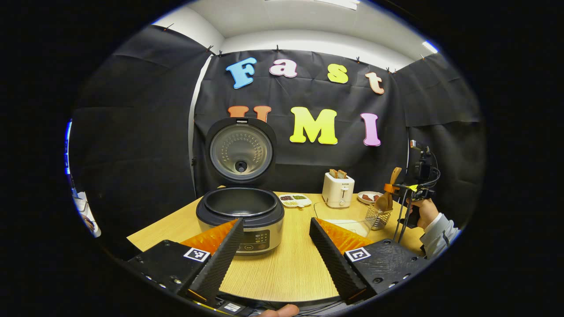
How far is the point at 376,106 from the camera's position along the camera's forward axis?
32.97 inches

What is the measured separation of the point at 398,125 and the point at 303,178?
880 mm

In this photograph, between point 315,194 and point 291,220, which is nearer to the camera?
point 291,220

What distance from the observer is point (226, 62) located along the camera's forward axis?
33.33 inches

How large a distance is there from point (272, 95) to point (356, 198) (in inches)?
36.82

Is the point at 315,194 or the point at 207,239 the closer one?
the point at 207,239

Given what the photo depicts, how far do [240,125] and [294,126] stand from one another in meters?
0.586

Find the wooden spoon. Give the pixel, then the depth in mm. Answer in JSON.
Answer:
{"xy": [387, 193], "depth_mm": 350}

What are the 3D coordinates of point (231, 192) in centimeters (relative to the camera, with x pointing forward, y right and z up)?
(40.4, -15.2, -11.2)

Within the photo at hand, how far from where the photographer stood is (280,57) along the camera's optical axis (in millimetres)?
845

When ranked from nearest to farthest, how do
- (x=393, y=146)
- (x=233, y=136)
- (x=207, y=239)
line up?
(x=207, y=239)
(x=233, y=136)
(x=393, y=146)

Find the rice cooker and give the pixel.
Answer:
[240, 214]

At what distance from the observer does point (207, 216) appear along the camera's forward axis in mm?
245

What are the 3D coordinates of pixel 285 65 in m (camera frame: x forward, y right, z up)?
(0.853, 0.032, 0.823)

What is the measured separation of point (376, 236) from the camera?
0.324 m

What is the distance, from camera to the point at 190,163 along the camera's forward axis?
0.885 meters

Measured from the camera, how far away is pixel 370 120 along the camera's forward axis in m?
0.850

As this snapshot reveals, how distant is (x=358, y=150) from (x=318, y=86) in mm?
590

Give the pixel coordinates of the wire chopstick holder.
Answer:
(377,217)

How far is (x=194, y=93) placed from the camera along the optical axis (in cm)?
80.8
